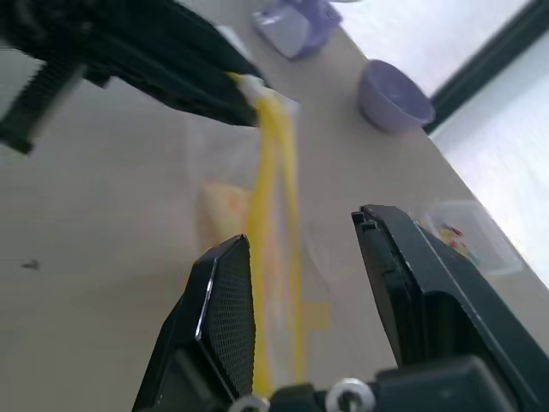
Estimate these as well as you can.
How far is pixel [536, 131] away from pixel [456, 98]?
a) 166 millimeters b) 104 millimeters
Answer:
a) 166 millimeters
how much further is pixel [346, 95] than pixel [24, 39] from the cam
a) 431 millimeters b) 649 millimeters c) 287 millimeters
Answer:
a) 431 millimeters
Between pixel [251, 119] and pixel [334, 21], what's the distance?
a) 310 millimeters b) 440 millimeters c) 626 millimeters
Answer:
b) 440 millimeters
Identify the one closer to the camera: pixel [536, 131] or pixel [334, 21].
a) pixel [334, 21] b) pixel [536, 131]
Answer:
a) pixel [334, 21]
